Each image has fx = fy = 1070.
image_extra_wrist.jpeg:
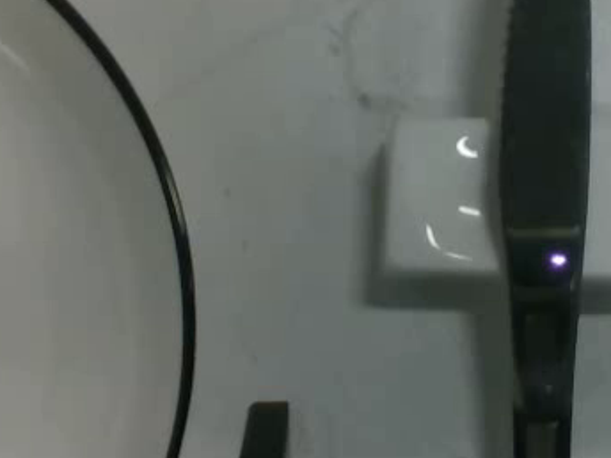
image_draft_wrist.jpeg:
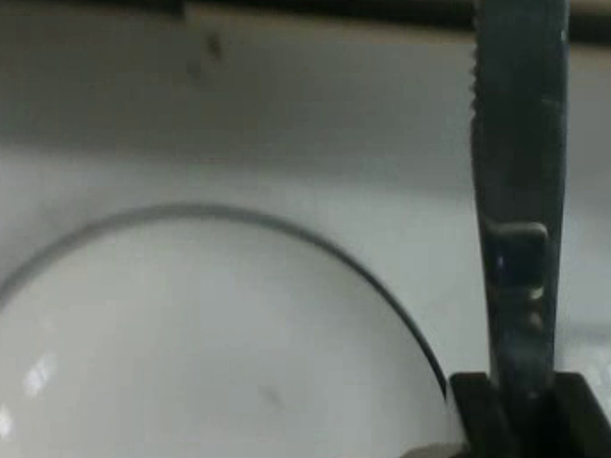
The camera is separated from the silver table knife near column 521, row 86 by 165 mm.
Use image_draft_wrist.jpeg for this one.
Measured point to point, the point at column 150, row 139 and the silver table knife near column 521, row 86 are 244 mm apart.
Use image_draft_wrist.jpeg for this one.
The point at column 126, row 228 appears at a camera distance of 373 mm.
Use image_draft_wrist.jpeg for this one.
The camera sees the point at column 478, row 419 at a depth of 155 mm.
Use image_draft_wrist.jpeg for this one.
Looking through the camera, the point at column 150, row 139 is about 391 mm away.
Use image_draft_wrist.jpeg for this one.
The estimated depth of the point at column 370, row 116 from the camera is 386 mm.
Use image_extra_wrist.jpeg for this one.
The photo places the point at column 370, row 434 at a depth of 212 mm.
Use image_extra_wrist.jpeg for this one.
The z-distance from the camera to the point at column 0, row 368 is 219 mm.
